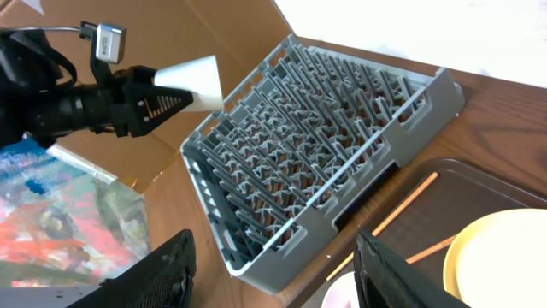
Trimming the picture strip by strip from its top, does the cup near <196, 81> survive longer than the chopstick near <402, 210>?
No.
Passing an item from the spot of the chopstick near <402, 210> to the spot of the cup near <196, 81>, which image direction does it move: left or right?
Left.
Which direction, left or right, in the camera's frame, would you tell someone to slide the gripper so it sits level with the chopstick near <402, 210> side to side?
Right.
